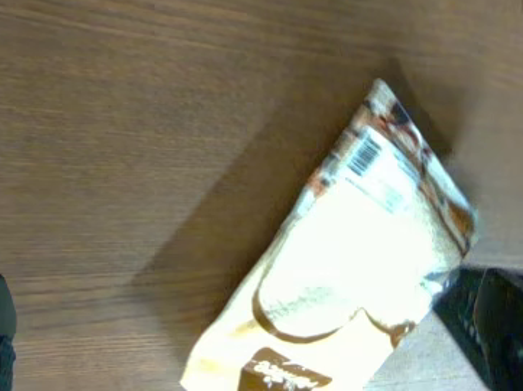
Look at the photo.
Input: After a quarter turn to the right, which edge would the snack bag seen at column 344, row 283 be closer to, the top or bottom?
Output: bottom
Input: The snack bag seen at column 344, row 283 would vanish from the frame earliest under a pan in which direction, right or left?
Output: left
